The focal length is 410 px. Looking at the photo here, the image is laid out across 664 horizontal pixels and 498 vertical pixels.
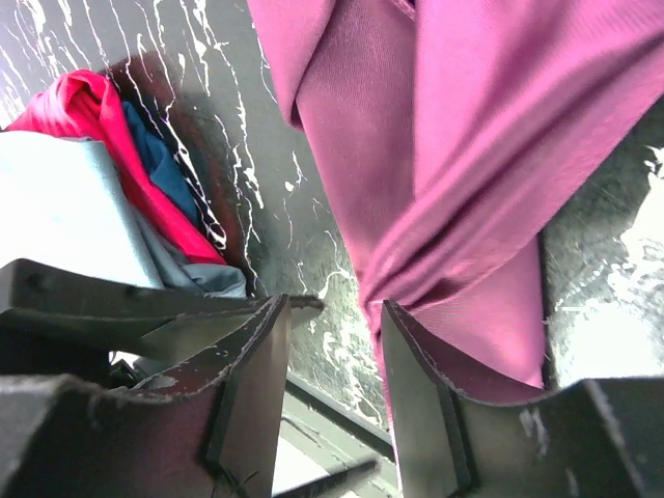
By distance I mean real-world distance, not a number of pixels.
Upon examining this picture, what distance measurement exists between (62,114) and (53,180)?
7.3 cm

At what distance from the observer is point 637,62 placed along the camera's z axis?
0.318 ft

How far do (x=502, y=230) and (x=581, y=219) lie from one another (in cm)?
2.7

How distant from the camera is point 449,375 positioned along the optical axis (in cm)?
7.8

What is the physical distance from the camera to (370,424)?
32.3cm

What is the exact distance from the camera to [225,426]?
65 millimetres

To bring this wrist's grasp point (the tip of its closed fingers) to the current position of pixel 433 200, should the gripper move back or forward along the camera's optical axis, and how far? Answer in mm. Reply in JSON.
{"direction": "back", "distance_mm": 22}

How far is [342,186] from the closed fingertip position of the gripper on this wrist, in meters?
0.056

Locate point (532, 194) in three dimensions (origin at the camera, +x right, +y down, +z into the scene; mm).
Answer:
(60, -18, 124)

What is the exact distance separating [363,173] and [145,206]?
0.185 m

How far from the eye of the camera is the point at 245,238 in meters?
0.284

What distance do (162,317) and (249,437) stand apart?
0.092 m

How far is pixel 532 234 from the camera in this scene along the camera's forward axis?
134mm

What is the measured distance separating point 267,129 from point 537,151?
13.5 centimetres

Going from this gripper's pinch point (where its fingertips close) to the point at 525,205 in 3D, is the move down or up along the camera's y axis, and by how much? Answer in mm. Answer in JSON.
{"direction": "up", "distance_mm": 34}

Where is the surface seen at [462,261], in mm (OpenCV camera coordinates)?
(43, 3, 140)

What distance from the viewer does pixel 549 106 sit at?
10.5 centimetres

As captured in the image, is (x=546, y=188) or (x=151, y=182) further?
(x=151, y=182)

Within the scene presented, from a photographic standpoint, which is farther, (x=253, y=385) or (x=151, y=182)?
(x=151, y=182)

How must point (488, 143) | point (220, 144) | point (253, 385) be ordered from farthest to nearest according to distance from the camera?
1. point (220, 144)
2. point (488, 143)
3. point (253, 385)

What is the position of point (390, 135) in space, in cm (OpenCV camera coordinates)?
(2.1, -4.5, 15.6)

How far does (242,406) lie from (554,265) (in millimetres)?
124

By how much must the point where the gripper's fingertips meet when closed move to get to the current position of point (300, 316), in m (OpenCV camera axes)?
(-0.015, 0.010, 0.041)

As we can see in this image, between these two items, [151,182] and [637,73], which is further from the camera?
[151,182]

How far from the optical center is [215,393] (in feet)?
0.211

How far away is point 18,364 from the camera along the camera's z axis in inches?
5.18

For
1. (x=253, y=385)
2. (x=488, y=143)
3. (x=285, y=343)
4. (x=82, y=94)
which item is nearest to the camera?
(x=253, y=385)
